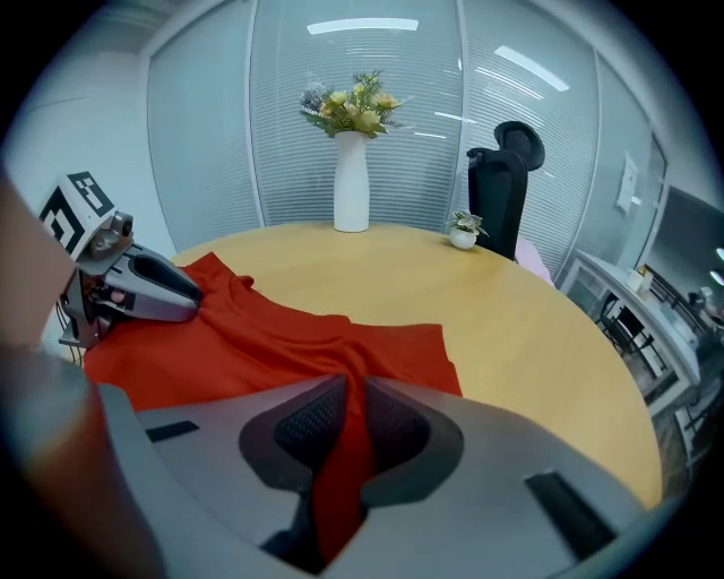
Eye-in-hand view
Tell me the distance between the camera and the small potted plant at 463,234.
32.5 cm
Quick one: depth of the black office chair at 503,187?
35.8 cm
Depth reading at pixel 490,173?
42.4 cm
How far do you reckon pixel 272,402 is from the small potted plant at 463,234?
41.2 cm
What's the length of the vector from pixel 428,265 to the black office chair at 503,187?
40.9 cm
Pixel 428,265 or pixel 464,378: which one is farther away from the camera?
pixel 428,265
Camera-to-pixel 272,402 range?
6.5 cm
